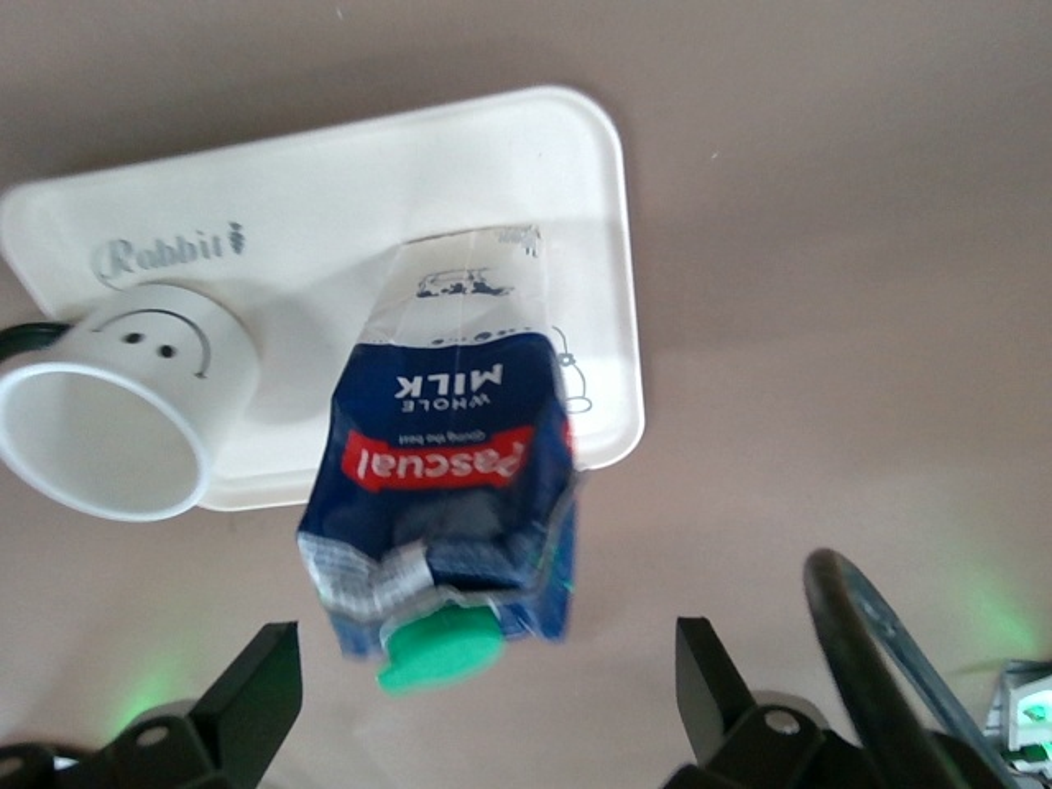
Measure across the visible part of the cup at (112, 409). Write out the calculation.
Physical size: about 12.0 cm
Endpoints: (67, 503), (172, 286)
Apparent size = sqrt((172 - 67)^2 + (503 - 286)^2) = 241 px
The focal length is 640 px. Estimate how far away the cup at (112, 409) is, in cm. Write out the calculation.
Distance from the camera = focal length * physical size / apparent size = 640 * 12.0 / 241 = 31.9 cm
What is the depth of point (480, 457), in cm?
17.7
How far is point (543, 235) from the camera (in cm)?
31.5
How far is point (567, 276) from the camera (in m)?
0.328
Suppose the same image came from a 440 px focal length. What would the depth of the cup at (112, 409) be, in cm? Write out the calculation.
Distance from the camera = focal length * physical size / apparent size = 440 * 12.0 / 241 = 21.9 cm
